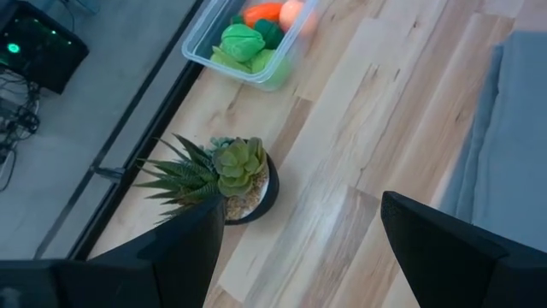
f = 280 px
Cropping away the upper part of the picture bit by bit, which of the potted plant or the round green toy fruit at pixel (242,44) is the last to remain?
the potted plant
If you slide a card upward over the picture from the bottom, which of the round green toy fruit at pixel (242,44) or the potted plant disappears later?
the round green toy fruit
